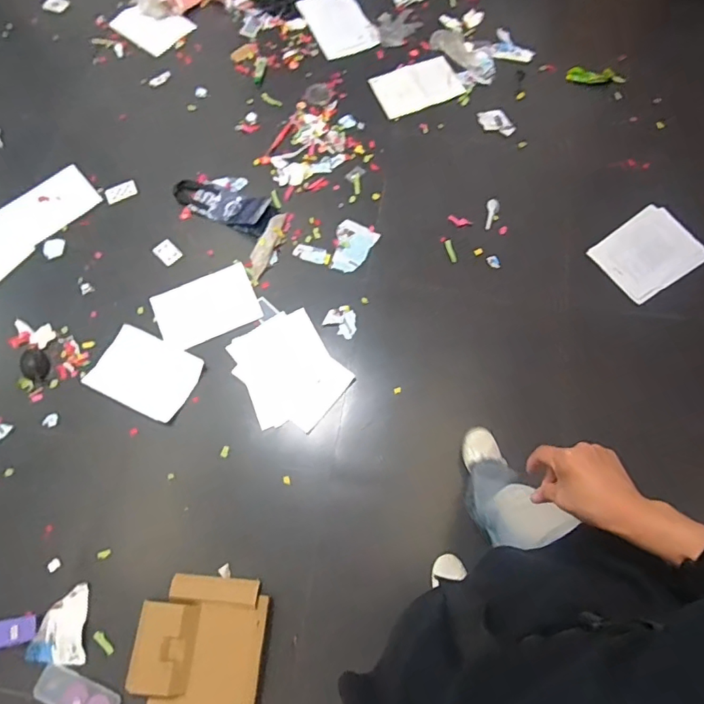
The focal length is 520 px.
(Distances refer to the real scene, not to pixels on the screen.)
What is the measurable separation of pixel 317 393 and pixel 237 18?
4.674 feet

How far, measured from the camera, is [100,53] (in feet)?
6.063

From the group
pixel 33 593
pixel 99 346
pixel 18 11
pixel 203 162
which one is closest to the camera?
pixel 33 593

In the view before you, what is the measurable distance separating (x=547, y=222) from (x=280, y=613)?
1257 mm

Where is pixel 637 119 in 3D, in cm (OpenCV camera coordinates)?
(85.9, -69.9, 152.1)

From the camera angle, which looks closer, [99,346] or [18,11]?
[99,346]

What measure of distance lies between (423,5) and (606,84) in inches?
27.14

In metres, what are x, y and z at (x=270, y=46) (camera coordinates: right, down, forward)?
(-0.273, -1.040, 1.787)

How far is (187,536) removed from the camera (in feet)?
4.122

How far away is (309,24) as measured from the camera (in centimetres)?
181.0

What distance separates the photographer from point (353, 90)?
1698mm

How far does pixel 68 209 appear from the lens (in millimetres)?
1633

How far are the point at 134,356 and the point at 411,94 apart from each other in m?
1.177

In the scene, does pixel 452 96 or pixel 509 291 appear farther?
pixel 452 96

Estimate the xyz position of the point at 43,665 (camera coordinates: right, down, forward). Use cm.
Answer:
(-68.3, 69.8, 116.9)

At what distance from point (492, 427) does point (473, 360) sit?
0.189 metres

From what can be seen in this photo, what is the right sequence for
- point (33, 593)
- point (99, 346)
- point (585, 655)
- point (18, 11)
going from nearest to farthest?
point (585, 655)
point (33, 593)
point (99, 346)
point (18, 11)

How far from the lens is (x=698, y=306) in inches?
52.73

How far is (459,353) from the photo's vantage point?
1.380 meters

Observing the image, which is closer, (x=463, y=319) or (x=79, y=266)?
(x=463, y=319)

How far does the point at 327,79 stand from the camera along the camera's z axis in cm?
172.8

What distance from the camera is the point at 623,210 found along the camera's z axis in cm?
145.7

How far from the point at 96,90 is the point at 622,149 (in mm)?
1712
